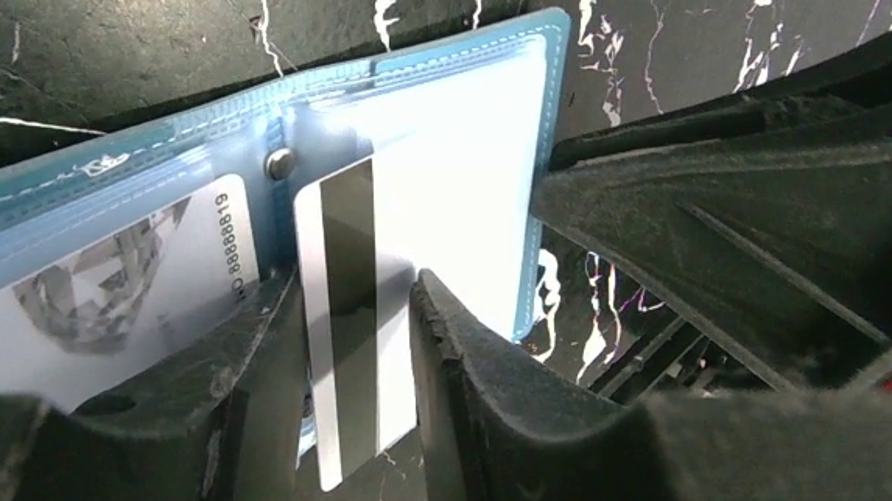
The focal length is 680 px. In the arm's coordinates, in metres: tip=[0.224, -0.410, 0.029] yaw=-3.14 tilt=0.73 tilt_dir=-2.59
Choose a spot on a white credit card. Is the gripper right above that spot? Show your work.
White credit card: at (78, 327)
Where the gripper would land: (355, 274)
Offset right in the image ≈ -0.058 m
Offset up in the image ≈ 0.017 m, ignoring height (the point only appears below the landing spot because of the viewpoint)
Image right, in the arm's axes = (cos(yaw), sin(yaw)) = (cos(-3.14), sin(-3.14)) = (-1.000, -0.002)
Image up, in the arm's axes = (-sin(yaw), cos(yaw)) = (0.002, -1.000)
Move = offset right × image right + offset up × image up = -0.058 × (-1.000, -0.002) + 0.017 × (0.002, -1.000) = (0.058, -0.017) m
Target = tip + move = (0.224, -0.410) + (0.058, -0.017) = (0.282, -0.427) m
Length of the move = √(0.058² + (-0.017)²) = 0.060 m
Lined up (within 0.02 m)? 0.060 ≥ 0.02, so no
